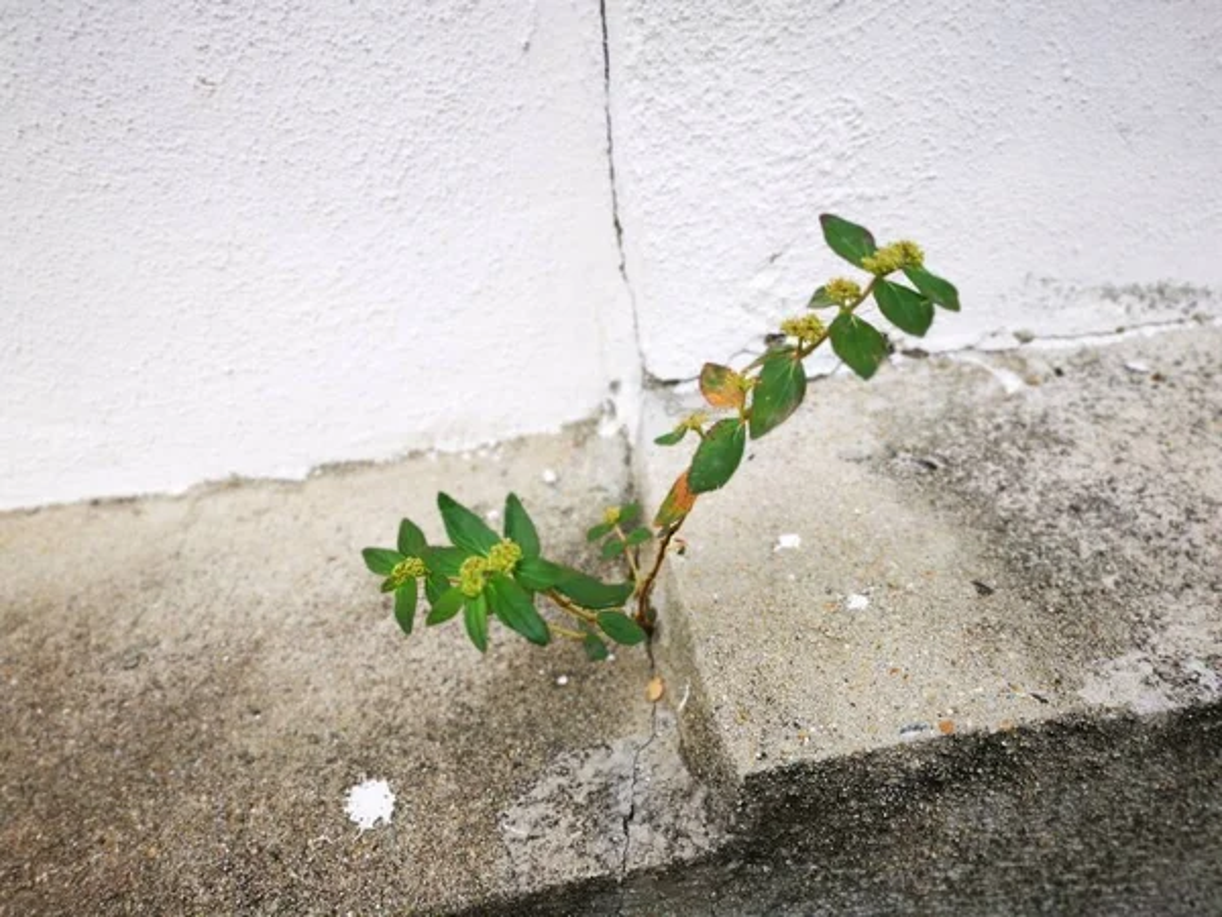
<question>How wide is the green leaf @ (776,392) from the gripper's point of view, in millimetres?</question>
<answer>About 12mm.</answer>
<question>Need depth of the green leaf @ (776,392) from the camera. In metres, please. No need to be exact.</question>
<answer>About 0.28m.</answer>
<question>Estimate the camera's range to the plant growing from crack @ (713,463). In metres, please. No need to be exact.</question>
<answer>About 0.29m.</answer>
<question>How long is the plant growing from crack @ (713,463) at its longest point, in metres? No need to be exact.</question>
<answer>About 0.17m.</answer>
